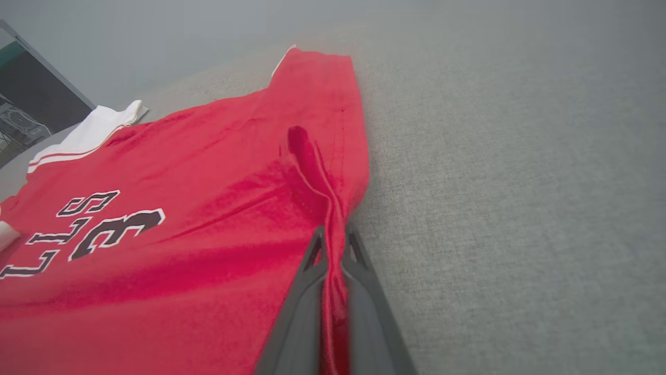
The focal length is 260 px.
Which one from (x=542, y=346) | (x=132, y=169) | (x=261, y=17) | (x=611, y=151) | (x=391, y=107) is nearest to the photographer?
(x=542, y=346)

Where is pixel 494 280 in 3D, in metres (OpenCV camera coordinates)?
(0.070, 0.032, 0.111)

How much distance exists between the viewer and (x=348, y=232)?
9.8 centimetres

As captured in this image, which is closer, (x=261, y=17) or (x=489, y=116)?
(x=489, y=116)

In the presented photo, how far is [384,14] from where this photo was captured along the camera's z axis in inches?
11.72

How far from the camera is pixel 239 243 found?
0.459ft

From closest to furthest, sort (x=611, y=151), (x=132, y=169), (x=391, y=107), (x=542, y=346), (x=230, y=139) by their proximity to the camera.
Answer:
1. (x=542, y=346)
2. (x=611, y=151)
3. (x=391, y=107)
4. (x=230, y=139)
5. (x=132, y=169)

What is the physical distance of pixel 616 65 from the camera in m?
0.157

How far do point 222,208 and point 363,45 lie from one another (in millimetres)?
215

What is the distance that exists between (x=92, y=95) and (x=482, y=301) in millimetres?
1078

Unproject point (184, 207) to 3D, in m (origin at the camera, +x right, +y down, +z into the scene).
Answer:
(-0.099, -0.001, 0.173)

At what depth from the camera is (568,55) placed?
0.172 metres

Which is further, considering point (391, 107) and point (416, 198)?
point (391, 107)

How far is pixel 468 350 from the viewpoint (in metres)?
0.101

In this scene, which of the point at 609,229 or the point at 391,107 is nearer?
the point at 609,229

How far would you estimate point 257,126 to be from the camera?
20.4 cm

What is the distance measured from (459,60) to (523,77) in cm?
4.9

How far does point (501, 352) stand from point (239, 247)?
0.419 feet

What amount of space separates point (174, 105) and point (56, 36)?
67.7 centimetres

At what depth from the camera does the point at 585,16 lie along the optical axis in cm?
19.5

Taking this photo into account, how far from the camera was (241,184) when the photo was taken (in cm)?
16.5

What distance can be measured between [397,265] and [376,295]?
5.7cm

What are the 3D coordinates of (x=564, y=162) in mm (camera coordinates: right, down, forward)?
(120, -24, 130)
